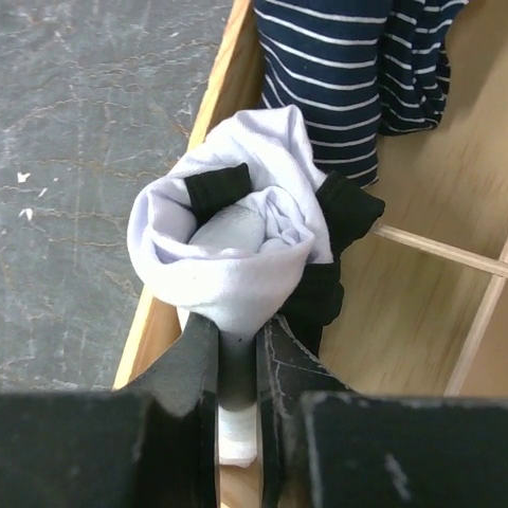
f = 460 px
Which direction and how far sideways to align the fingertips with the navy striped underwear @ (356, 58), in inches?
right by 1.4

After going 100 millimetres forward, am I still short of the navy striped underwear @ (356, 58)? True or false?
false

